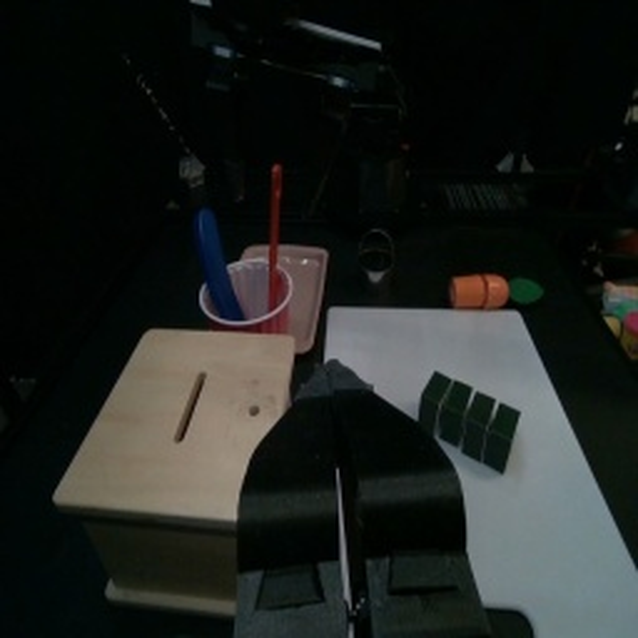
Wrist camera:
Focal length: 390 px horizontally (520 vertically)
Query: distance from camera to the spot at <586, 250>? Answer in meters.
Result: 0.859
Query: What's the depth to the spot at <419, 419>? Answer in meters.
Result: 0.090
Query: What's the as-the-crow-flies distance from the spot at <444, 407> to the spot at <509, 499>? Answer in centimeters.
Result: 8.9
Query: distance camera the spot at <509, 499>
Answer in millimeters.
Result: 370
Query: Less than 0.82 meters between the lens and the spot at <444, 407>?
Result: Yes
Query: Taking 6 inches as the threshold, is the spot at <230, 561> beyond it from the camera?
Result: Yes
